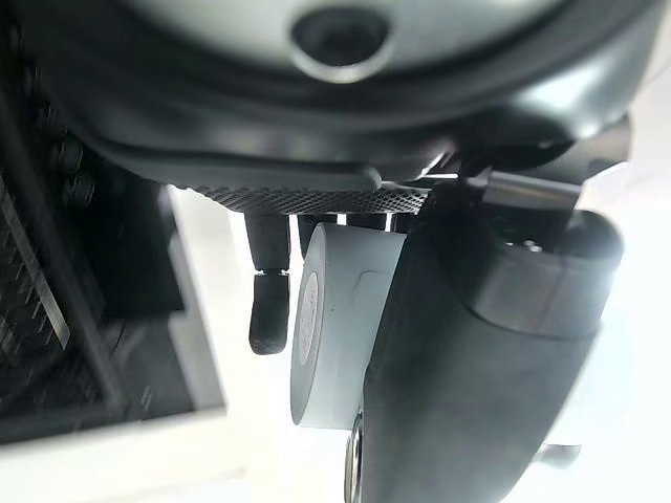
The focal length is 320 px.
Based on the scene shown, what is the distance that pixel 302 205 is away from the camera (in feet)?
0.30

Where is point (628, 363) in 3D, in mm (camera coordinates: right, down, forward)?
(91, 32, 103)

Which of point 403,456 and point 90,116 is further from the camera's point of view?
point 403,456

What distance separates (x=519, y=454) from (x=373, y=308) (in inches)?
1.89

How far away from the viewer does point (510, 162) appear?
5.3 cm

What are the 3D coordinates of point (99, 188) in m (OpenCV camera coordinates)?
(-0.176, -0.055, 0.221)

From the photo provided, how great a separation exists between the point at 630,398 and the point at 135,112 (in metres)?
0.15

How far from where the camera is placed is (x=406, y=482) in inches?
2.85

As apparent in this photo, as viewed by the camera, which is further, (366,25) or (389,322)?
(389,322)

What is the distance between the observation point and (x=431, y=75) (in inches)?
1.79

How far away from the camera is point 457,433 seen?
64 mm

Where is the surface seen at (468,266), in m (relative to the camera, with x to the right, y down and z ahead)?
(0.020, 0.000, 0.054)

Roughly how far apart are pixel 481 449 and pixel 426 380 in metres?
0.02

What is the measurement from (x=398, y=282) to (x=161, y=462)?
36.5 centimetres

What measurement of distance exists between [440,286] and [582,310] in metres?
0.02

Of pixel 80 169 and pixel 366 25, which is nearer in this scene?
pixel 366 25

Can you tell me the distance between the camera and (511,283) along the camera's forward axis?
2.00 inches

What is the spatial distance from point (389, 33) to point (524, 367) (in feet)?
0.19

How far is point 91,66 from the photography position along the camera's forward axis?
0.142ft

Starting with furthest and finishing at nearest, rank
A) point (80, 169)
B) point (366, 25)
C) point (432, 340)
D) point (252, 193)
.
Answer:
point (80, 169) > point (252, 193) > point (432, 340) > point (366, 25)

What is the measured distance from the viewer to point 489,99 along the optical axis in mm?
46

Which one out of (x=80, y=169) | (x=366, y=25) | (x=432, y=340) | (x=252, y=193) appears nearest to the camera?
(x=366, y=25)

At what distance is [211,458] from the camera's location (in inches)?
12.37
